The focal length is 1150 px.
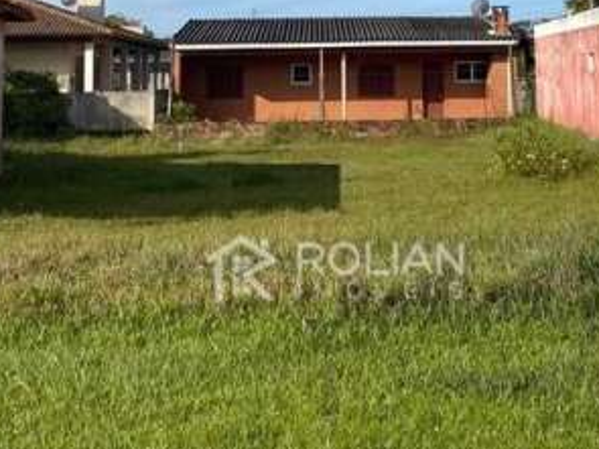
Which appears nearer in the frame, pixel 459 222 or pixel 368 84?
pixel 459 222

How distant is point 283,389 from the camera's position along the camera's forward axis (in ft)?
18.8

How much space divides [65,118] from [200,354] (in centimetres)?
2578

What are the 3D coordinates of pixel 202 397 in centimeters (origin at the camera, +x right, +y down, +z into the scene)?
(-47, 84, 559)

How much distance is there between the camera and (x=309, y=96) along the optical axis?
36.9 metres

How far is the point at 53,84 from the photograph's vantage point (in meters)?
31.3

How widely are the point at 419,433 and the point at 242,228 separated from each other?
22.1ft

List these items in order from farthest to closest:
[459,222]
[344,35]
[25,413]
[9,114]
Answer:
1. [344,35]
2. [9,114]
3. [459,222]
4. [25,413]

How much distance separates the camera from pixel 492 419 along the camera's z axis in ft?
16.9

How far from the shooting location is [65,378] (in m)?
5.96

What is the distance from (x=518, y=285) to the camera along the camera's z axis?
305 inches

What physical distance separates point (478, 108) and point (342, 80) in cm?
445

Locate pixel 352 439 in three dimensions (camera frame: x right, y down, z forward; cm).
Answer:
(22, 92, 485)

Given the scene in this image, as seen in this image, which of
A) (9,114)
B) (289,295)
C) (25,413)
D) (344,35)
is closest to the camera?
(25,413)

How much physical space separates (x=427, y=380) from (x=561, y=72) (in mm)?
25111

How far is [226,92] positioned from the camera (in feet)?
122

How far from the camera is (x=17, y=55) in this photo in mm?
34299

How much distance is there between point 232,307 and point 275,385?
1838 mm

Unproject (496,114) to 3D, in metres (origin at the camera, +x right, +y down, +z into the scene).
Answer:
(6.16, -3.43, 35.92)

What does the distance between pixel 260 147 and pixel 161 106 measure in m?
6.95

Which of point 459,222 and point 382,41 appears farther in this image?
point 382,41

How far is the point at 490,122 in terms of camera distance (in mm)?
33324

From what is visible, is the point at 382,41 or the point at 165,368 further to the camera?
the point at 382,41
